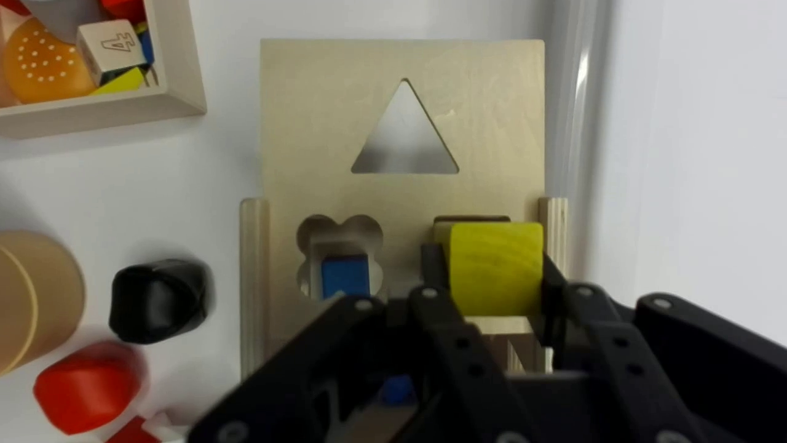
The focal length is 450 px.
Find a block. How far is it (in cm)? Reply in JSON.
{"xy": [495, 271], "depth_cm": 14.3}
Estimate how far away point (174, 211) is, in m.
0.324
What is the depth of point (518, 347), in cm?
22.1
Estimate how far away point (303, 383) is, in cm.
9.1
